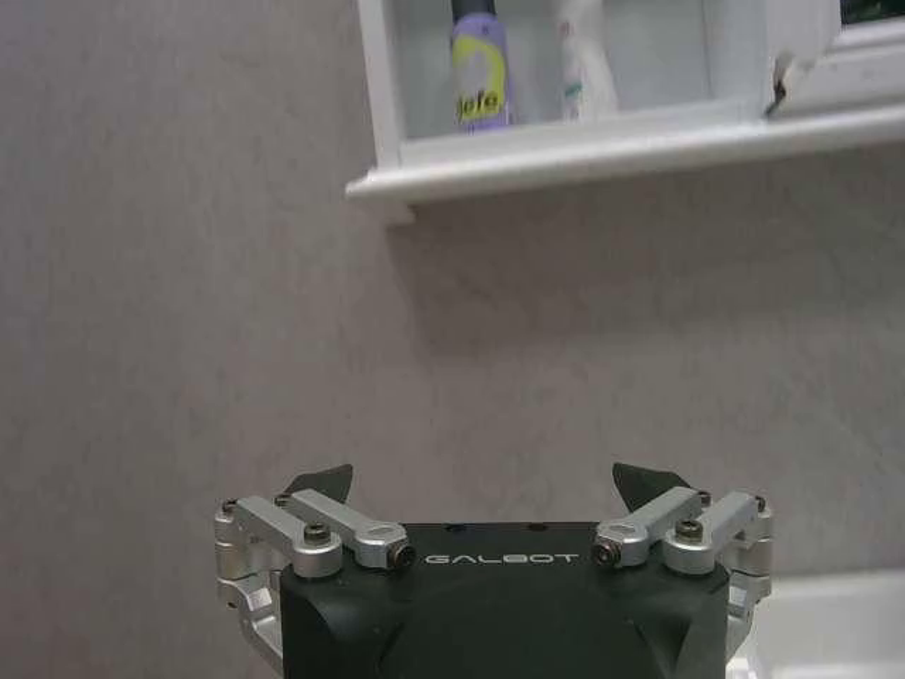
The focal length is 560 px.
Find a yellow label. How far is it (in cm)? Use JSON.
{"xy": [478, 64], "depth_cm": 42.3}
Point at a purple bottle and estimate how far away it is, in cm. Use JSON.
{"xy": [478, 36], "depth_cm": 42.1}
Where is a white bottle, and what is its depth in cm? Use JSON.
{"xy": [588, 88], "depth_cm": 43.7}
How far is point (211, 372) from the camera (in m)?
0.535
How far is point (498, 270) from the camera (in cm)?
50.6
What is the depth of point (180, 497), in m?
0.545
